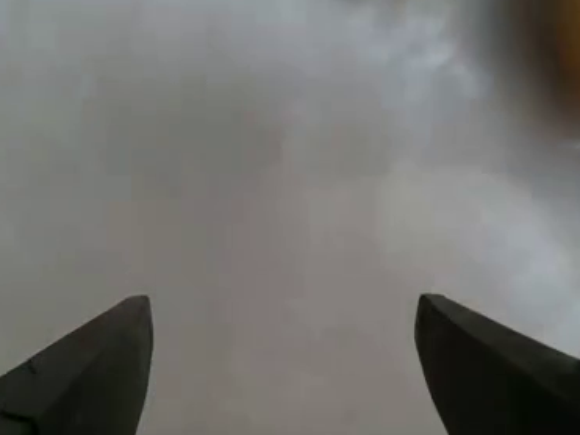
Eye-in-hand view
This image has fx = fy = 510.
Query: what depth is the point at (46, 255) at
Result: about 15.8 cm
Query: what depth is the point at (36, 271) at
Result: about 16.0 cm
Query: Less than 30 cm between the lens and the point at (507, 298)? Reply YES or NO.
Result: YES
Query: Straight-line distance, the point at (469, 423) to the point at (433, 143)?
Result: about 9.0 cm
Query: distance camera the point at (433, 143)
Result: about 15.7 cm
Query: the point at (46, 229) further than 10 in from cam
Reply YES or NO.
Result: NO
